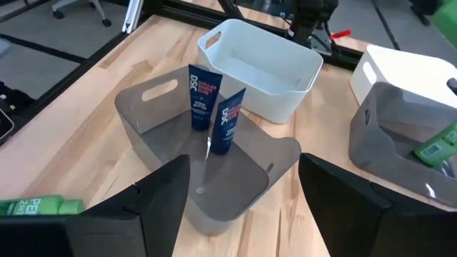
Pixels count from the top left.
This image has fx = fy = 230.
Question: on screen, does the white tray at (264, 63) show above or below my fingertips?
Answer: above

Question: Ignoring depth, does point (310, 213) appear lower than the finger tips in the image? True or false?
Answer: true

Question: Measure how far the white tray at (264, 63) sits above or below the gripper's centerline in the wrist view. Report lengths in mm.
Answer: up by 9 millimetres

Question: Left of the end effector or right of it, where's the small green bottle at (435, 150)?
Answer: right

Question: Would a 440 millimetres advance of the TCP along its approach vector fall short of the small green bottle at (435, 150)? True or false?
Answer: false

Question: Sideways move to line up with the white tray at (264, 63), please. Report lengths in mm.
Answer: right by 65 millimetres

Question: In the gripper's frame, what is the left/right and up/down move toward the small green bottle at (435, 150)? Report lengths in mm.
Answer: right by 323 millimetres, then down by 110 millimetres

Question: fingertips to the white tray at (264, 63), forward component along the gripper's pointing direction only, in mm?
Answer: 393 millimetres

